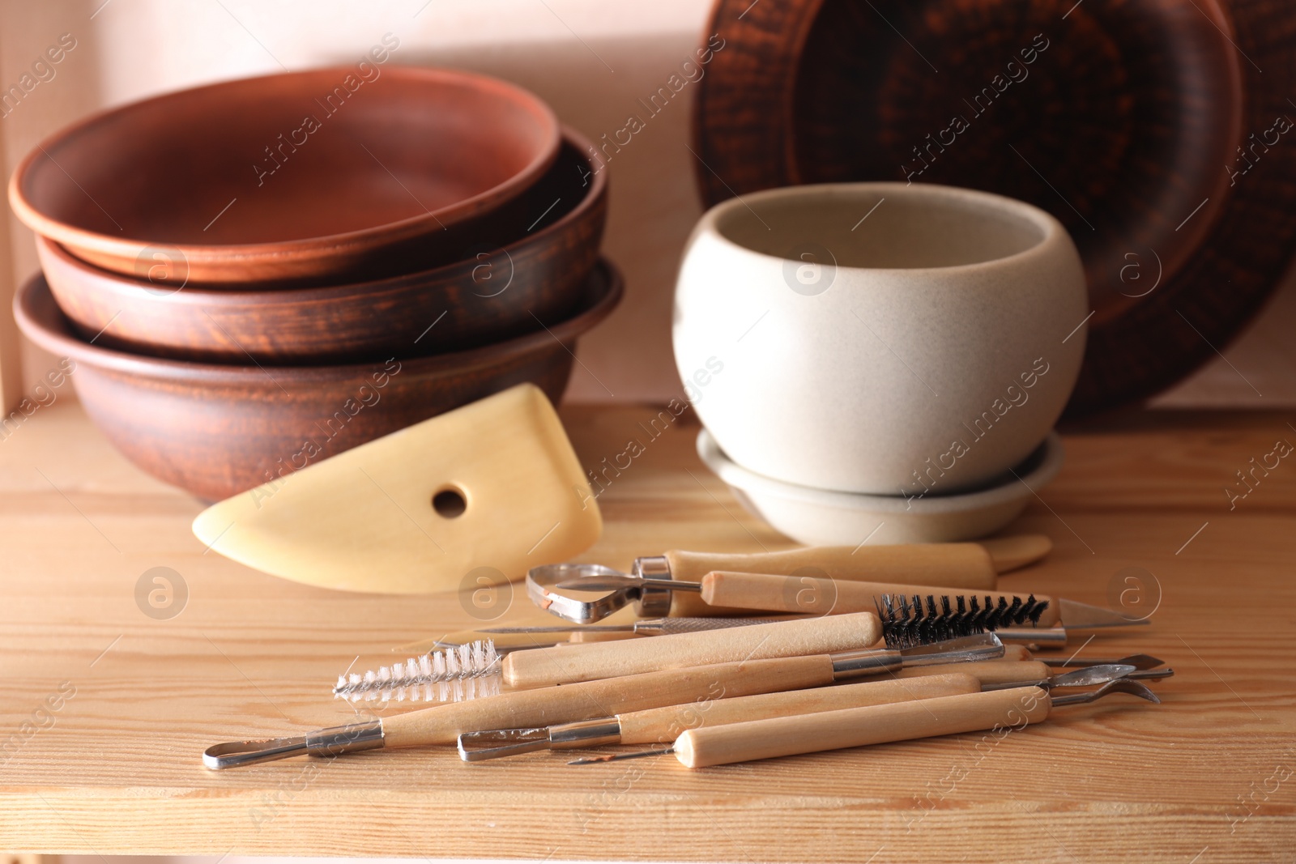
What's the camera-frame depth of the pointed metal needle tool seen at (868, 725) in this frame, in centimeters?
37.0
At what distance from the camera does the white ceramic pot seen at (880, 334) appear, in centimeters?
41.6
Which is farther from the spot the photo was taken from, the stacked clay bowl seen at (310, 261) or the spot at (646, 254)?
spot at (646, 254)
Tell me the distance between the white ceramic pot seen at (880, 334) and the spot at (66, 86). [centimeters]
35.0
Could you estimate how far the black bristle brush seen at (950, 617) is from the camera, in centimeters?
40.8
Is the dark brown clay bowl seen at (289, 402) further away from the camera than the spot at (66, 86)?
no
